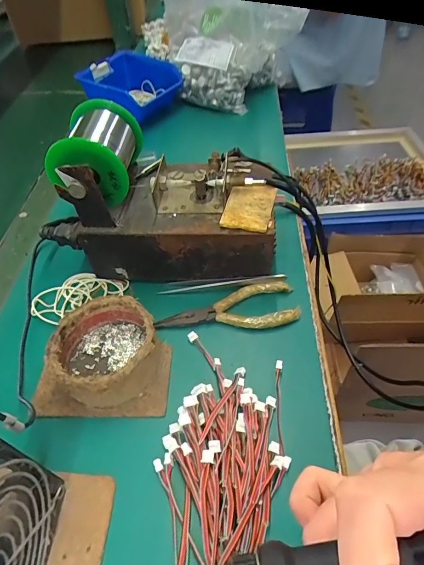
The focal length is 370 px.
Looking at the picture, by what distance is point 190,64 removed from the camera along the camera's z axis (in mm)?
591

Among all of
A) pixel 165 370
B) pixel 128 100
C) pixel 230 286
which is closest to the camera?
pixel 165 370

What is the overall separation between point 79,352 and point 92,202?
132 millimetres

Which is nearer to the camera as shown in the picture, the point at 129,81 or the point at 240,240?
the point at 240,240

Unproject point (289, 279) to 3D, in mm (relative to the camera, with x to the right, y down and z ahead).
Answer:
(77, -3, 364)

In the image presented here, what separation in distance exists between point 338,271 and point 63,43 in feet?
2.849

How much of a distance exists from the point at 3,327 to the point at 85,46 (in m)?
0.794

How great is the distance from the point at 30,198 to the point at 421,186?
3.422ft

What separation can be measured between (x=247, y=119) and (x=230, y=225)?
354mm

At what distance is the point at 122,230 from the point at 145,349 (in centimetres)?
11.3

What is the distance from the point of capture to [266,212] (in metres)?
0.320

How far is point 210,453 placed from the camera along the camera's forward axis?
0.245m

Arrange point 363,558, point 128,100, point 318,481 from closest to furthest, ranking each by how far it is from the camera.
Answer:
point 363,558 < point 318,481 < point 128,100

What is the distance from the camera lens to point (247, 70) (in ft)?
1.909

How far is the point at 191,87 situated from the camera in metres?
0.606

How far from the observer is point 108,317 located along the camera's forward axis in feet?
1.103

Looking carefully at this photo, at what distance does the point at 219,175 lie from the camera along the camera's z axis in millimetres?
335

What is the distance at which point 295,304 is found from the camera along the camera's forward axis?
1.149ft

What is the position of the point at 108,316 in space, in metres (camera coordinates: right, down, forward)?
(-0.095, 0.031, 0.335)

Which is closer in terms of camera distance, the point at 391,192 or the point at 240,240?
the point at 240,240

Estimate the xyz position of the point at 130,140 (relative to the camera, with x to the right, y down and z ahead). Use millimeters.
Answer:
(-79, -138, 356)

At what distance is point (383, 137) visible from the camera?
120.2 cm
